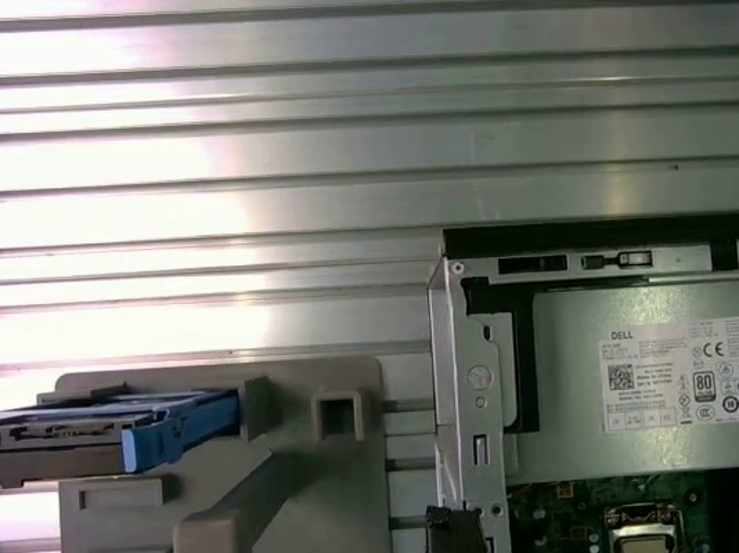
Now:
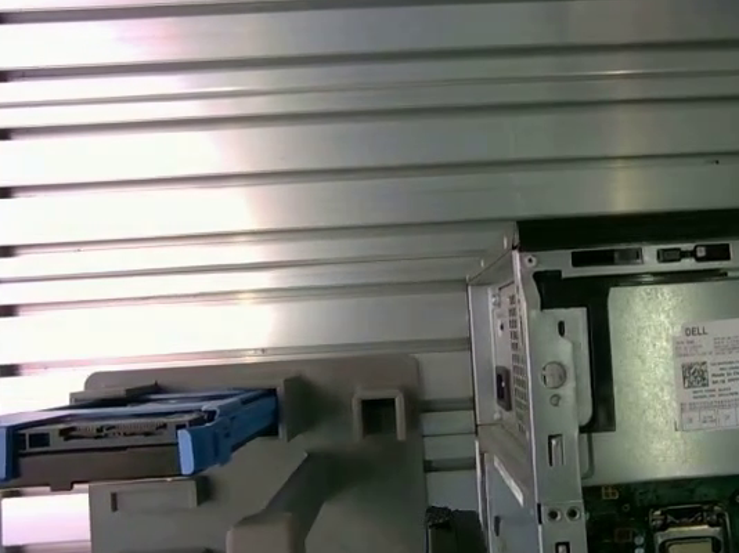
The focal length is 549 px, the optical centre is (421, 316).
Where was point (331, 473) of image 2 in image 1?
[295, 472]
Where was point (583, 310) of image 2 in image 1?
[508, 315]
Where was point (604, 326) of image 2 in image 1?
[529, 331]
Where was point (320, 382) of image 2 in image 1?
[284, 383]
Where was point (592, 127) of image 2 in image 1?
[552, 134]
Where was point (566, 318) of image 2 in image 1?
[492, 323]
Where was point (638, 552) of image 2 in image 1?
[593, 549]
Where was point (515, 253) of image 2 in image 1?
[445, 260]
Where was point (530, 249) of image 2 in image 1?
[458, 257]
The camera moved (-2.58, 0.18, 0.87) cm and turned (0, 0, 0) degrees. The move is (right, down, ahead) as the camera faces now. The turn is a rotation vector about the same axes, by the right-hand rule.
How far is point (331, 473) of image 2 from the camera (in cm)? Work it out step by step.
Match in image 1: (295, 472)
Lens distortion: small
Without the rotation = (295, 472) rotated by (0, 0, 0) degrees = (295, 472)
Parallax in x = 295 - 331 = -36 px
Pixels from centre = 295 - 421 = -126 px
Depth = (focal length * move right - pixels from centre * move ahead) / parallax = (549 * (-2.58) - (-126) * 0.87) / (-36) = (-1416.42 - (-109.62)) / (-36) = -1306.8 / (-36) = 36.3 cm
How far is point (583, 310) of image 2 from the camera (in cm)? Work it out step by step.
Match in image 1: (508, 315)
Lens distortion: small
Without the rotation = (508, 315) rotated by (0, 0, 0) degrees = (508, 315)
Parallax in x = 508 - 583 = -75 px
Pixels from centre = 508 - 421 = 87 px
Depth = (focal length * move right - pixels from centre * move ahead) / parallax = (549 * (-2.58) - 87 * 0.87) / (-75) = (-1416.42 - 75.69) / (-75) = -1492.11 / (-75) = 19.9 cm
